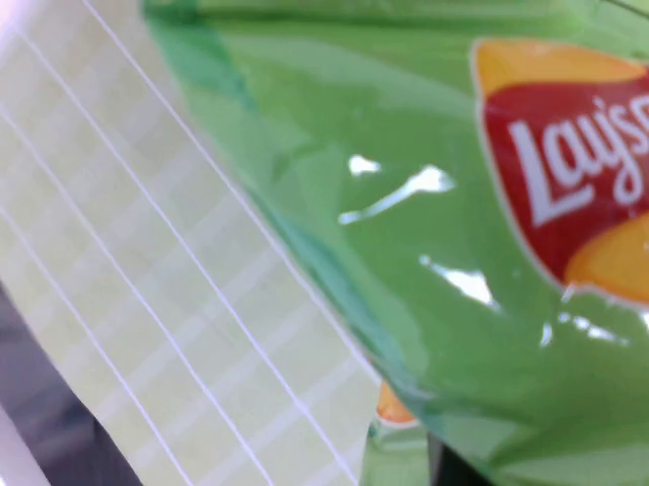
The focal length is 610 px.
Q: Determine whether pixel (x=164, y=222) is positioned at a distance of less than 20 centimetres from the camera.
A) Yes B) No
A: B
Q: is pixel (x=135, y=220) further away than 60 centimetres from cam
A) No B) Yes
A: A
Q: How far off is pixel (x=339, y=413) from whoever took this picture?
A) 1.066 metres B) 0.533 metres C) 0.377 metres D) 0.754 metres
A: C
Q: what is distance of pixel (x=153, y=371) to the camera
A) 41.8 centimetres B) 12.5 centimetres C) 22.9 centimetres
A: A
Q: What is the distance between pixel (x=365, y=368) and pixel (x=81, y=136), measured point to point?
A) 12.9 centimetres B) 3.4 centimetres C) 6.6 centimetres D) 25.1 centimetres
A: D
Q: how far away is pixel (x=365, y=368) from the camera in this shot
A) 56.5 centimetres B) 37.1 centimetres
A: B
